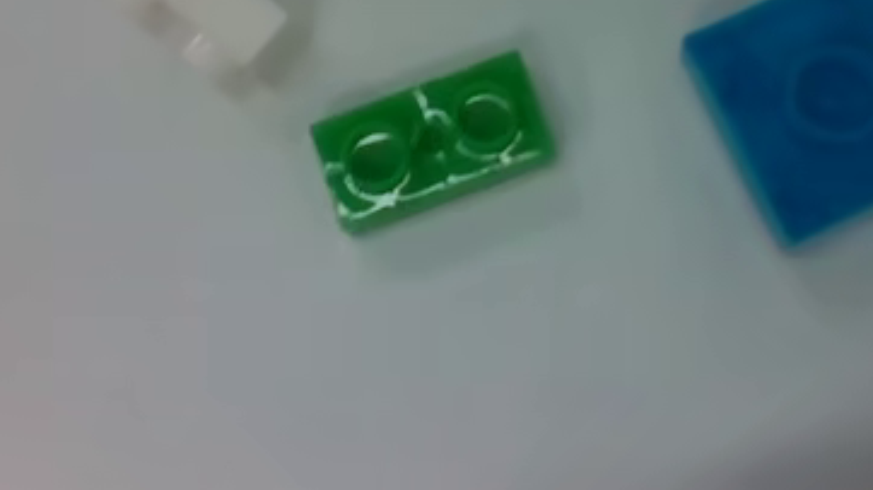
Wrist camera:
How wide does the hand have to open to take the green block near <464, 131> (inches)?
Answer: The green block near <464, 131> is roughly 0.6 inches across.
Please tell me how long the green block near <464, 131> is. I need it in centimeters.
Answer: The maximum extent of the green block near <464, 131> is roughly 3.1 centimeters.
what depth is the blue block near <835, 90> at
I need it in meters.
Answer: From the lens, the blue block near <835, 90> is about 0.201 meters away.
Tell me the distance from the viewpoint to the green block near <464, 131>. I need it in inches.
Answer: The camera sees the green block near <464, 131> at a depth of 7.9 inches.
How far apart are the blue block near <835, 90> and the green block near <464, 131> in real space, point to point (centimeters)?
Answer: The distance from the blue block near <835, 90> to the green block near <464, 131> is 5.1 centimeters.
